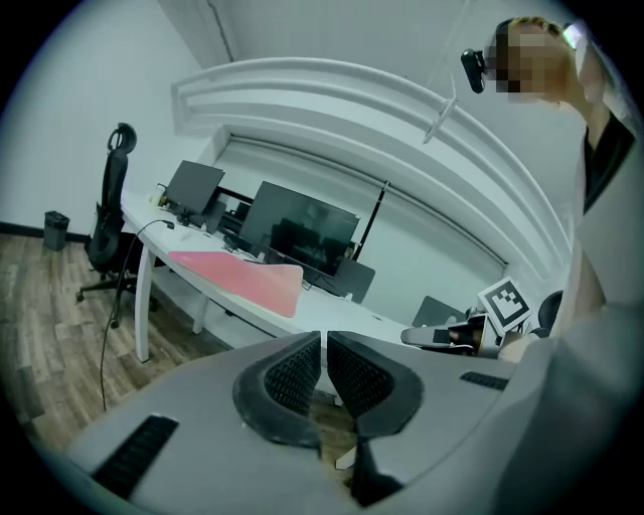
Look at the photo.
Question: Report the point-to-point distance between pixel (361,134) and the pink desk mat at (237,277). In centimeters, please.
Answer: approx. 134.3 centimeters

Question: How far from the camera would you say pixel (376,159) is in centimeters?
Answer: approx. 104.4 centimeters

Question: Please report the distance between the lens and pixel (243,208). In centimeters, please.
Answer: approx. 135.8 centimeters

